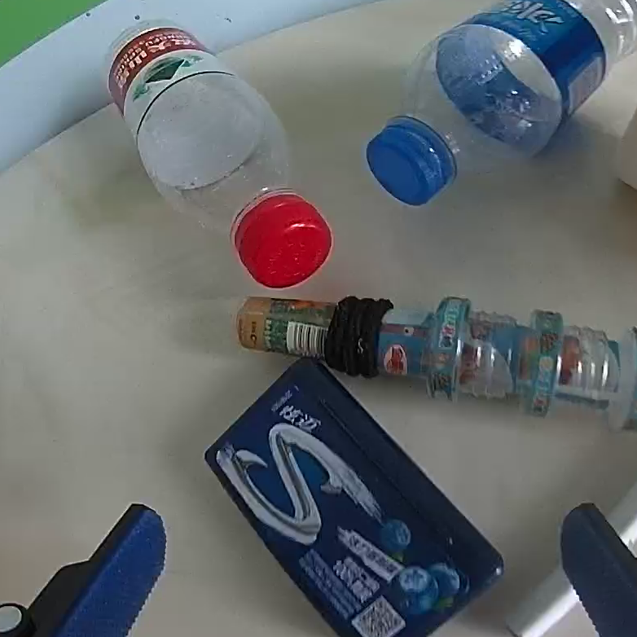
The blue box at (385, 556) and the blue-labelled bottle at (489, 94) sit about 165 millimetres from each other.
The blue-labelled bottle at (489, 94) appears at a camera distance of 161 millimetres.
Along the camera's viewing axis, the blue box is 141 millimetres out.
